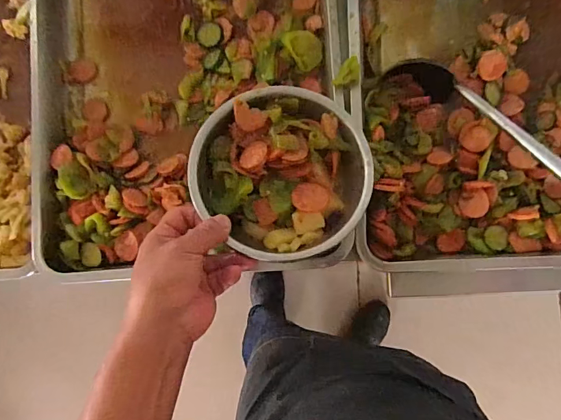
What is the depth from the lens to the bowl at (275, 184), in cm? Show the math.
Edges: (186, 176), (374, 176)
True size across the view ≈ 19.0 cm
Apparent size = 374 - 186 = 188 px
Focal length ≈ 430 px
Distance = focal length * true size / apparent size = 430 * 19.0 / 188 = 43.5 cm
